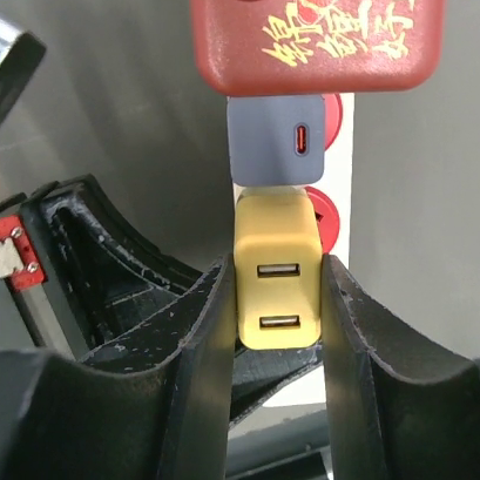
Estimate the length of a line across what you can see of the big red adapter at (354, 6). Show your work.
Physical span ≈ 5.8 cm
Edges: (191, 6), (443, 6)
Apparent span = 443 - 191 = 252 px
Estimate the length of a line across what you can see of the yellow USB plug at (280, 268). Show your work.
Physical span ≈ 2.4 cm
Edges: (236, 271), (320, 266)
Apparent span = √((320 - 236)² + (271 - 266)²) = 84 px
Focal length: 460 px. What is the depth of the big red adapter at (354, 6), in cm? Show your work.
Distance from the camera = focal length × physical span / apparent span = 460 × 5.8 / 252 = 10.6 cm
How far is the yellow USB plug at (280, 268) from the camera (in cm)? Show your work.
Distance from the camera = focal length × physical span / apparent span = 460 × 2.4 / 84 = 13.1 cm
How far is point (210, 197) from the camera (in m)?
0.22
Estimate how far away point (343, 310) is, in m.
0.10
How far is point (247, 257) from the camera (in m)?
0.13
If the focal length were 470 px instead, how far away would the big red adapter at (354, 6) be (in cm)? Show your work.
Distance from the camera = focal length × physical span / apparent span = 470 × 5.8 / 252 = 10.8 cm
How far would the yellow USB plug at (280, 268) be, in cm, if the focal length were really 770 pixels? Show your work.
Distance from the camera = focal length × physical span / apparent span = 770 × 2.4 / 84 = 22.0 cm
